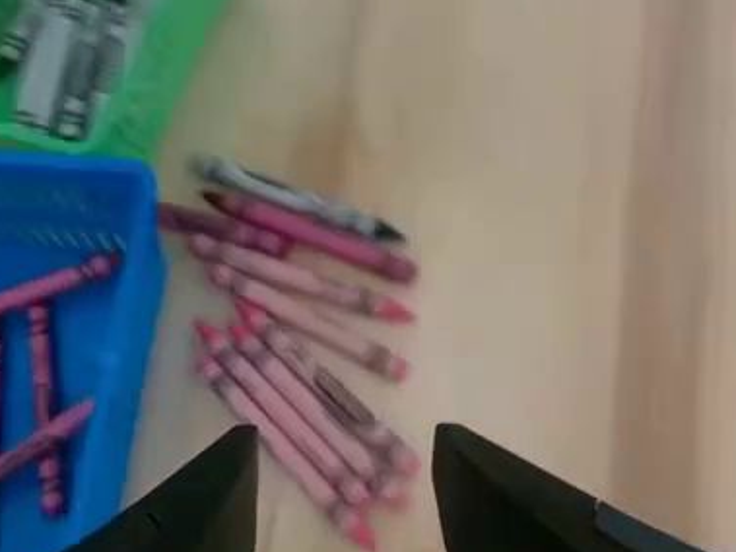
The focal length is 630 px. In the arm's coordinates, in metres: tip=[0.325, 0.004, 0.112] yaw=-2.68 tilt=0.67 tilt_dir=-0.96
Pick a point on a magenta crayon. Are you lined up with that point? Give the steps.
Magenta crayon: at (346, 517)
Going straight down, the gripper lands at: (361, 490)
Offset right in the image ≈ -0.005 m
Offset up in the image ≈ -0.009 m
Image right, in the arm's axes = (cos(yaw), sin(yaw)) = (cos(-2.68), sin(-2.68)) = (-0.895, -0.445)
Image up, in the arm's axes = (-sin(yaw), cos(yaw)) = (0.445, -0.895)
Move = offset right · image right + offset up · image up = -0.005 · (-0.895, -0.445) + (-0.009) · (0.445, -0.895) = (0.000, 0.010) m
New position = tip + move = (0.325, 0.004) + (0.000, 0.010) = (0.325, 0.014) m
Distance to move = √(0.000² + 0.010²) = 0.010 m
Lined up (within 0.02 m)? 0.010 < 0.02, so yes
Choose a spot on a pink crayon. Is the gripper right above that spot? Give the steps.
Pink crayon: at (278, 273)
Going straight down, the gripper lands at: (361, 490)
Offset right in the image ≈ -0.028 m
Offset up in the image ≈ 0.080 m
Image right, in the arm's axes = (cos(yaw), sin(yaw)) = (cos(-2.68), sin(-2.68)) = (-0.895, -0.445)
Image up, in the arm's axes = (-sin(yaw), cos(yaw)) = (0.445, -0.895)
Move = offset right · image right + offset up · image up = -0.028 · (-0.895, -0.445) + 0.080 · (0.445, -0.895) = (0.061, -0.059) m
New position = tip + move = (0.325, 0.004) + (0.061, -0.059) = (0.386, -0.055) m
Distance to move = √(0.061² + (-0.059)²) = 0.085 m
Lined up (within 0.02 m)? 0.085 ≥ 0.02, so no
